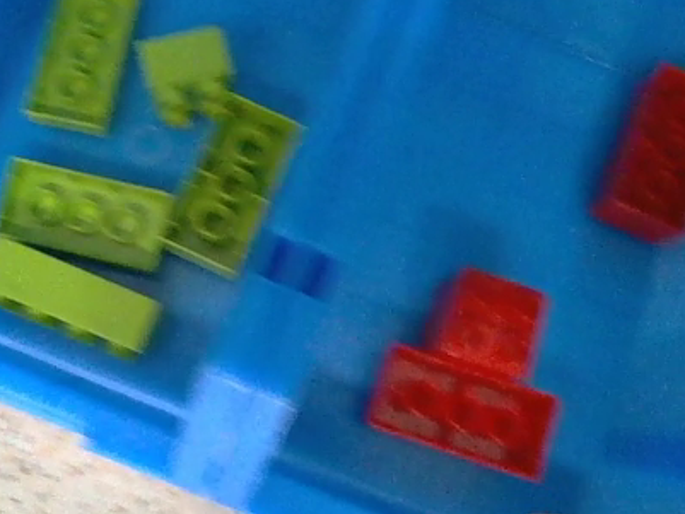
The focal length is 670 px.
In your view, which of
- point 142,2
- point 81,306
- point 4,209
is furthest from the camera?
point 142,2

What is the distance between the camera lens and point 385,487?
0.255 metres

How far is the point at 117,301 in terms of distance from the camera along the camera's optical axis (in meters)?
0.226

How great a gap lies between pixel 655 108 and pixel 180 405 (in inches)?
8.66

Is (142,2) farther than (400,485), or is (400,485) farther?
(142,2)

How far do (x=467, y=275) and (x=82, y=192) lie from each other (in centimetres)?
14.8

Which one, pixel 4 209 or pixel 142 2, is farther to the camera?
pixel 142 2

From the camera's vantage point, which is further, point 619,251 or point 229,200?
point 619,251

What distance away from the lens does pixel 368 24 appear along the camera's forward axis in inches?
6.91

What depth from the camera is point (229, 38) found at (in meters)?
0.284

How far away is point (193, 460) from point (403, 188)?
148 millimetres

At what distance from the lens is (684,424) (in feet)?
0.747

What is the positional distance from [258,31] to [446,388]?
0.165 metres

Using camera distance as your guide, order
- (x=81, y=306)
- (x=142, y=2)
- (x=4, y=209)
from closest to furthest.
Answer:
(x=81, y=306)
(x=4, y=209)
(x=142, y=2)

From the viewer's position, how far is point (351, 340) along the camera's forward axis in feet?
0.869

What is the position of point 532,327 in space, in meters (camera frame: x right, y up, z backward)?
(0.066, -0.025, -0.239)

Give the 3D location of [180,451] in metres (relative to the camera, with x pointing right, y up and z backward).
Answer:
(-0.045, -0.054, -0.178)

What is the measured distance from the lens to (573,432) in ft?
0.872

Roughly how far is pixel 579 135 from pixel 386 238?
0.093m

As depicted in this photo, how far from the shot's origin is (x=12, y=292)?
22.2 cm

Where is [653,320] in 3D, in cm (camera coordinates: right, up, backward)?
(11.9, -2.5, -26.8)

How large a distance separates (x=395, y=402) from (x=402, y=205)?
0.267 ft

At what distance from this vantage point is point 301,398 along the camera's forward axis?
25.7 centimetres
